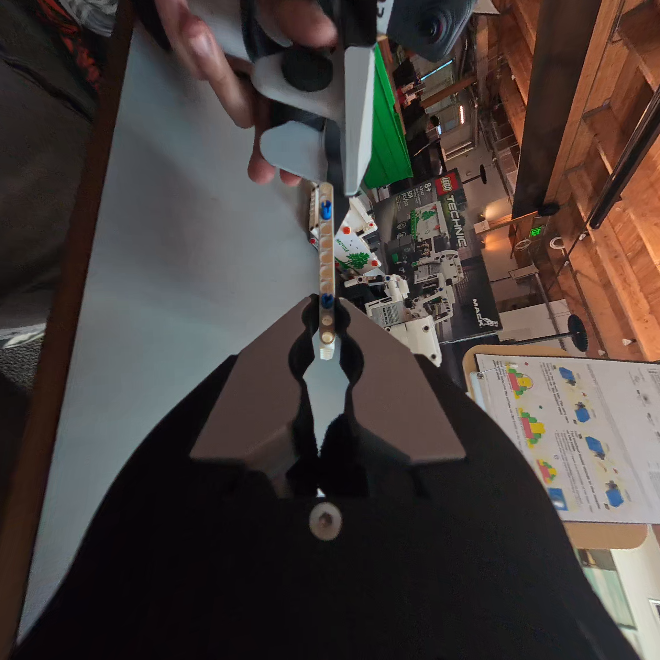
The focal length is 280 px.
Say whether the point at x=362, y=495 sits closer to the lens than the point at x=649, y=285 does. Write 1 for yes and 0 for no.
1
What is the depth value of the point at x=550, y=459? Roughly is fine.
Roughly 48 centimetres.
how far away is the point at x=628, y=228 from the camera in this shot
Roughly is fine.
434 centimetres.
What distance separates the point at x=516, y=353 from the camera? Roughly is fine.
Somewhere near 58 centimetres.
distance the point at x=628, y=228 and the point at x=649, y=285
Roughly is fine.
approx 94 centimetres
